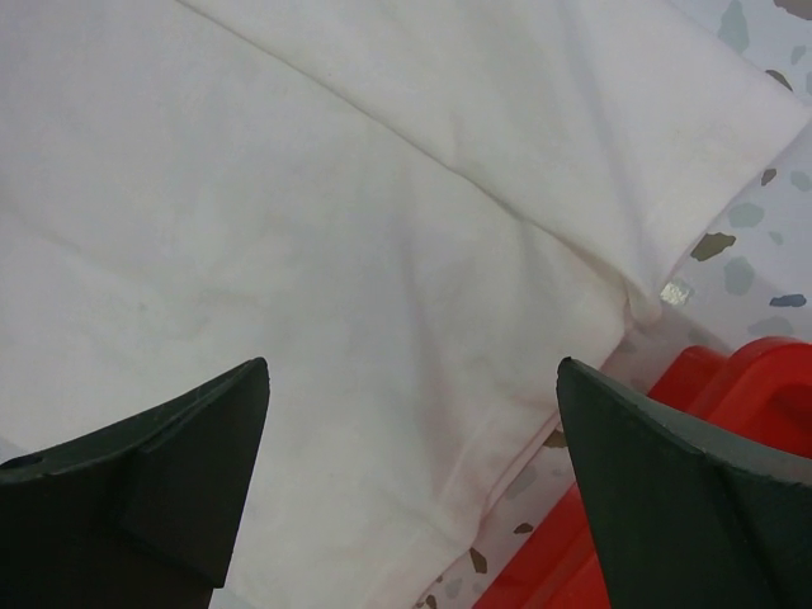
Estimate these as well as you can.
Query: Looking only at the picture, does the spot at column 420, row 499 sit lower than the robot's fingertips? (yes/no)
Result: Yes
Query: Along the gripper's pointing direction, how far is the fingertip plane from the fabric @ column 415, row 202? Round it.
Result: 0.11 m
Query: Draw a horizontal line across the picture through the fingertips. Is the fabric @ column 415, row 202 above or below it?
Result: Above
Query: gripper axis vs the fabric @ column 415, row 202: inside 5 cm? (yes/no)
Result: Yes
